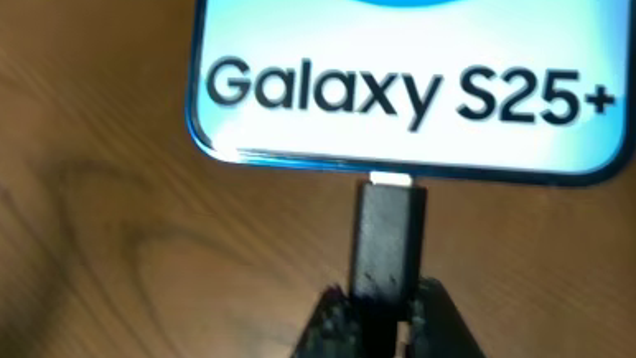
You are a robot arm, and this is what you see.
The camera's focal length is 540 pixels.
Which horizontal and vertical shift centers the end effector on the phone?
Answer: 0.3 inches to the right and 2.0 inches up.
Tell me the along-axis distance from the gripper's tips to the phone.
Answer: 0.3 inches.
